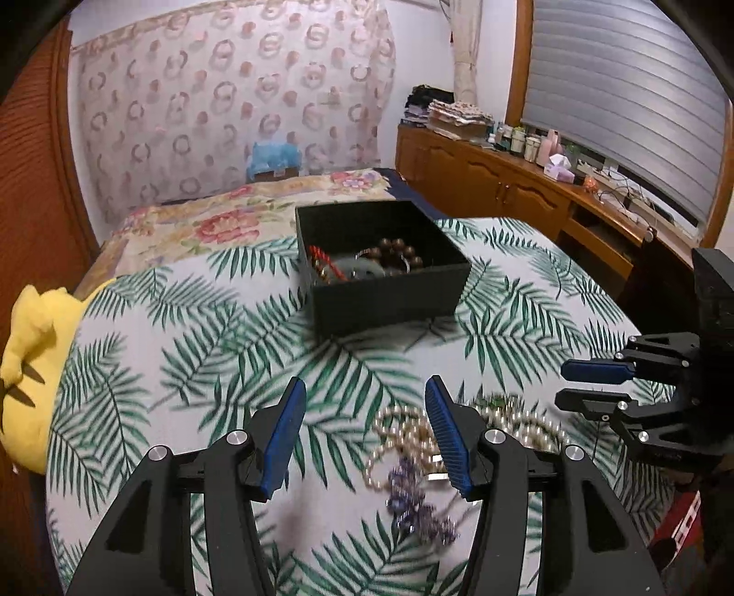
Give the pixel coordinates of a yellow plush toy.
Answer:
(28, 367)

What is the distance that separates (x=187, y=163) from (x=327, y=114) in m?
1.054

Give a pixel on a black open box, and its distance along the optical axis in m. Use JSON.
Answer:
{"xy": [390, 300], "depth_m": 0.214}

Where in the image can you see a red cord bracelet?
[321, 266]

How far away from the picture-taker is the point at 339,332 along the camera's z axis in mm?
224

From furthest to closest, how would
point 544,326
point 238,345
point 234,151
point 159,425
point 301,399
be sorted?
point 234,151 → point 544,326 → point 238,345 → point 159,425 → point 301,399

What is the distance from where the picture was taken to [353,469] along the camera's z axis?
15.4cm

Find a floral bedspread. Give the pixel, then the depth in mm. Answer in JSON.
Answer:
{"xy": [220, 225], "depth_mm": 955}

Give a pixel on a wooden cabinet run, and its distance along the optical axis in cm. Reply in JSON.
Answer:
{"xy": [505, 188], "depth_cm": 125.2}

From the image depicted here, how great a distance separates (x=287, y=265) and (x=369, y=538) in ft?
0.850

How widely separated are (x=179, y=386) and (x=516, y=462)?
0.220m

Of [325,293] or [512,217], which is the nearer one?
[325,293]

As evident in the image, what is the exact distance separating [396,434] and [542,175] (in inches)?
55.84

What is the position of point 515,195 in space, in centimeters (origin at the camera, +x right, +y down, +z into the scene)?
(75.8, -59.2, 120.6)

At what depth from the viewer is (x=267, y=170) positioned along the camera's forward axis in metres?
1.633

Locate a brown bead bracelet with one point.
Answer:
(399, 252)

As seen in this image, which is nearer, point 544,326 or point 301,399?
point 301,399

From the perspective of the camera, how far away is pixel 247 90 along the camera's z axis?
1318 mm

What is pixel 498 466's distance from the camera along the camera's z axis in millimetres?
62

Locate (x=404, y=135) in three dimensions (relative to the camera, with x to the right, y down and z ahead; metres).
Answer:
(0.296, -1.391, 1.897)

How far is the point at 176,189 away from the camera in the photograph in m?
1.534

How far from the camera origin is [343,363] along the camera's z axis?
0.210 m

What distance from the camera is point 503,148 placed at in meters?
1.413
